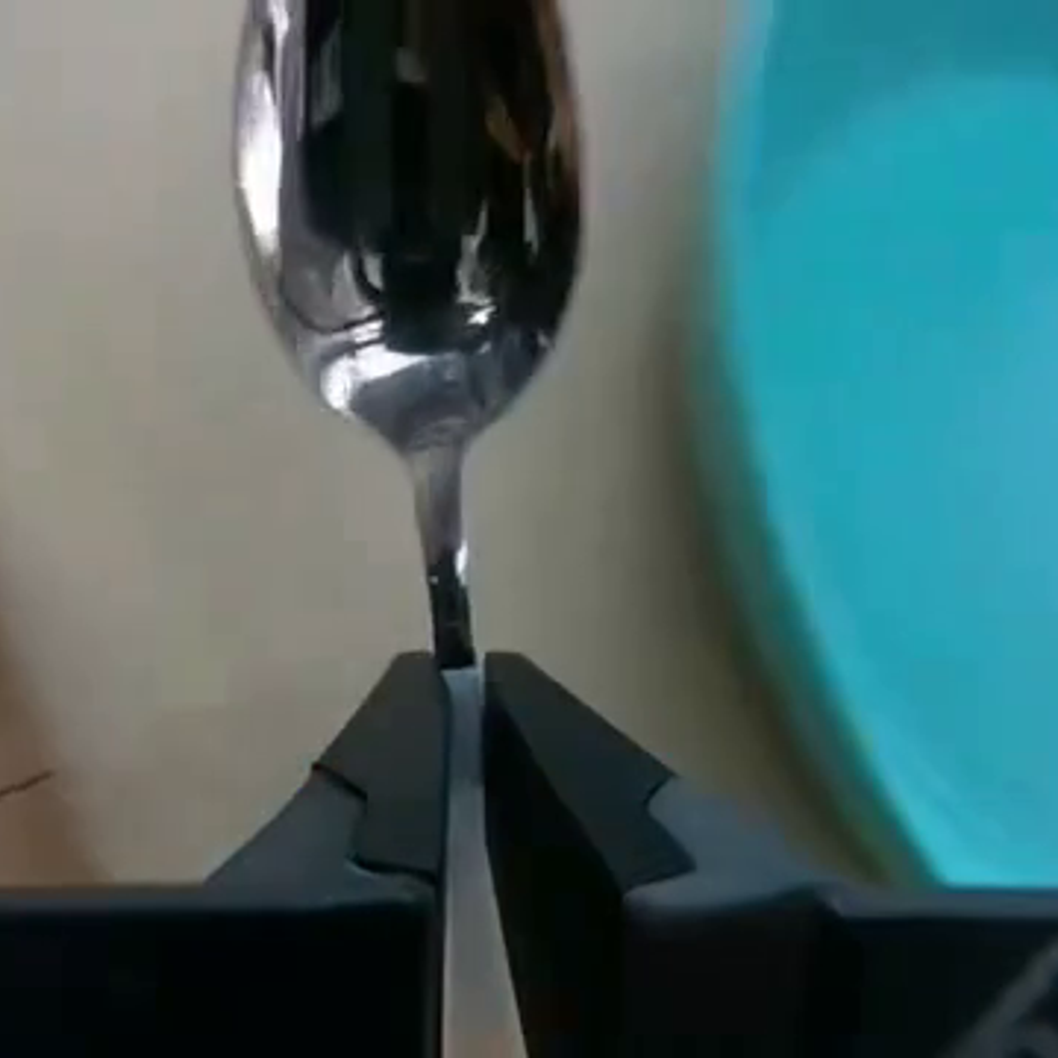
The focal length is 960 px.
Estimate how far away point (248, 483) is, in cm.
13.9
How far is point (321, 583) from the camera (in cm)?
14.1
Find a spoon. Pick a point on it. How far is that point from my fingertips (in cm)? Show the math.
Where the fingertips would meet: at (485, 703), depth ≈ 11.0 cm
Spoon: at (407, 180), depth ≈ 10.3 cm
Ahead = object depth - fingertip depth = 10.3 - 11.0 = -0.7 cm
Right of the fingertips ≈ -0.9 cm
Down from the fingertips ≈ -5.8 cm
Distance = sqrt(ahead^2 + right^2 + down^2) = sqrt((-0.7)^2 + (-0.9)^2 + (-5.8)^2) = 5.9 cm
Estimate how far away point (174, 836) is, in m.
0.127
